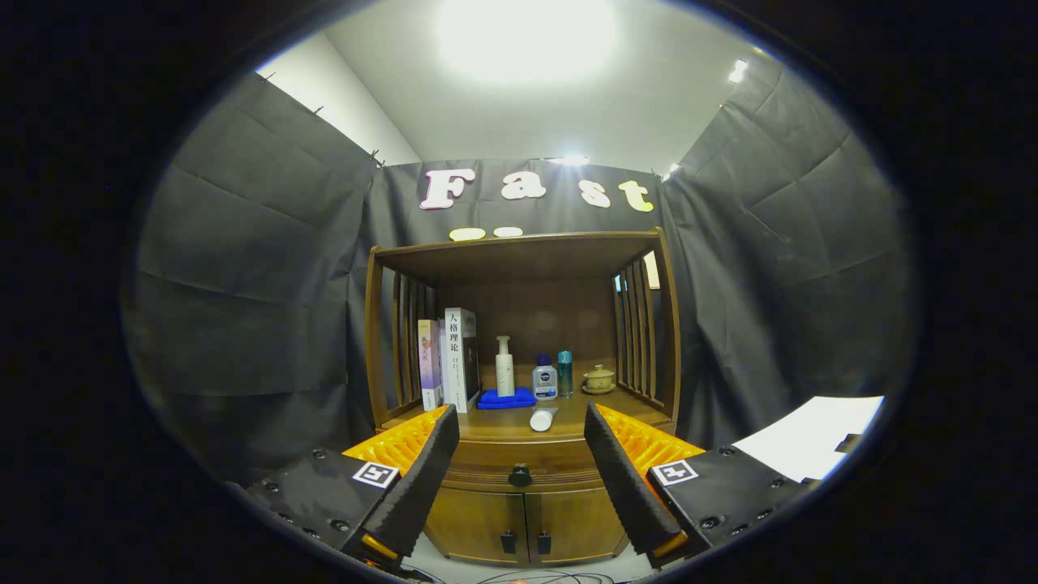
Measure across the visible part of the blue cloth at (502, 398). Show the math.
Actual size ≈ 12.6 cm
Edge pixels: (479, 400), (533, 396)
Size in pixels = sqrt((533 - 479)^2 + (400 - 396)^2) = 54 px
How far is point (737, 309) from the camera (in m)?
0.87
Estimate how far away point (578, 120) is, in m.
1.68
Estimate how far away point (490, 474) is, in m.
0.37
